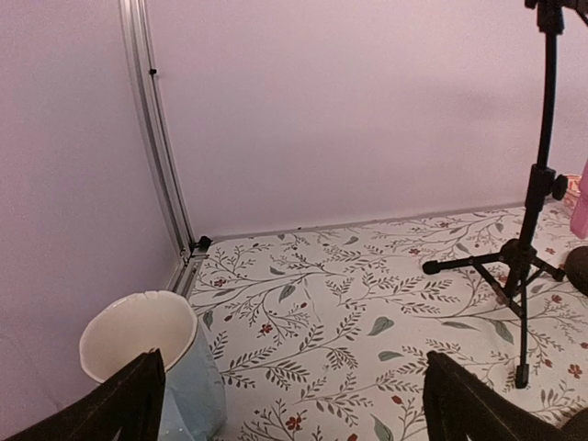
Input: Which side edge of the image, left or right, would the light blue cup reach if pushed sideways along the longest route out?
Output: right
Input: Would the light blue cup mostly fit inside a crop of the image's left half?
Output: yes
